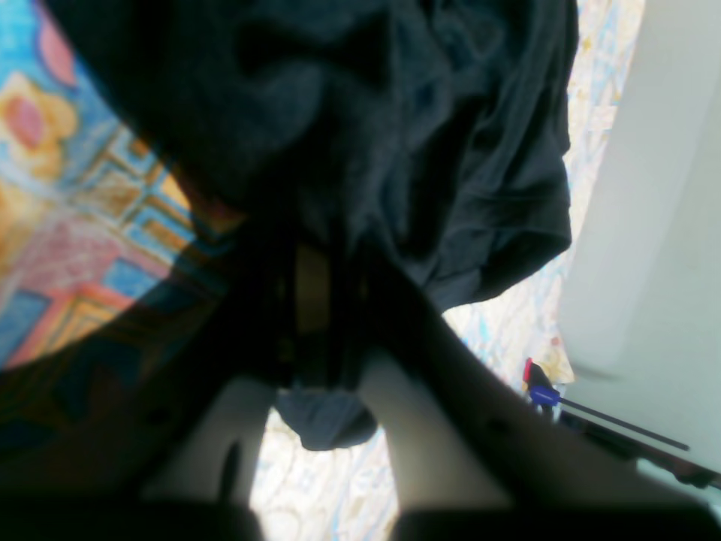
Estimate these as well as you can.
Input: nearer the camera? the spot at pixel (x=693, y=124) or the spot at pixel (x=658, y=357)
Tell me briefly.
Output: Looks like the spot at pixel (x=693, y=124).
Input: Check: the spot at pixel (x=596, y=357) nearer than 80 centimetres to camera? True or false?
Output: true
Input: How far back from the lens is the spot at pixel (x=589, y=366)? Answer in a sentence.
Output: It's 66.1 centimetres away.
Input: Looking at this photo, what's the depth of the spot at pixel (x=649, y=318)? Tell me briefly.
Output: Estimated at 60.1 centimetres.
